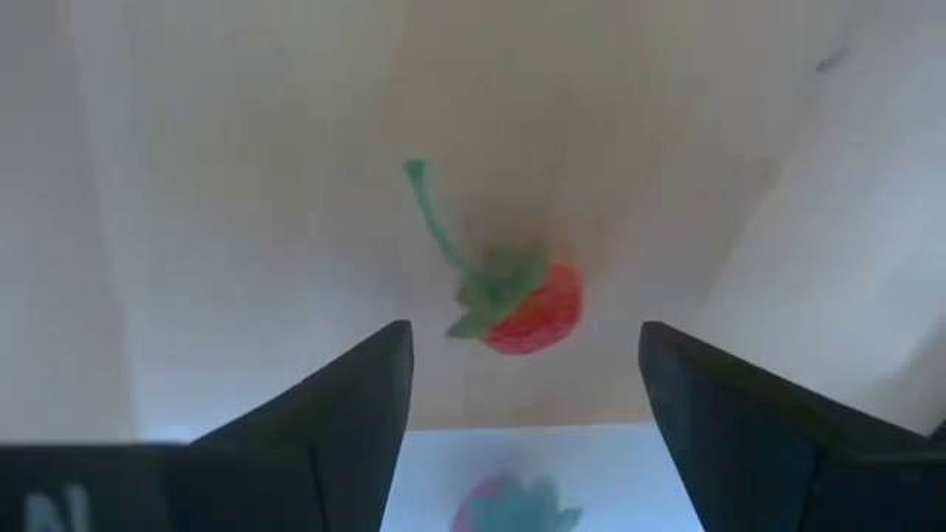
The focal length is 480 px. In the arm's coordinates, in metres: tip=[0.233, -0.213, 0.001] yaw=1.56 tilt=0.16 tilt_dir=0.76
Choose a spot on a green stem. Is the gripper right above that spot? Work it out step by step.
Green stem: pixel (439, 232)
Spot straight below the gripper: (508, 315)
Error right in the image ≈ -0.016 m
Error up in the image ≈ 0.022 m
Image right, in the arm's axes = (cos(yaw), sin(yaw)) = (cos(1.56), sin(1.56)) = (0.011, 1.000)
Image up, in the arm's axes = (-sin(yaw), cos(yaw)) = (-1.000, 0.011)
Move = error right × image right + error up × image up = -0.016 × (0.011, 1.000) + 0.022 × (-1.000, 0.011) = (-0.022, -0.016) m
Target = tip + move = (0.233, -0.213) + (-0.022, -0.016) = (0.211, -0.229) m
Distance to move = √((-0.022)² + (-0.016)²) = 0.027 m
Lined up (within 0.02 m)? 0.027 ≥ 0.02, so no
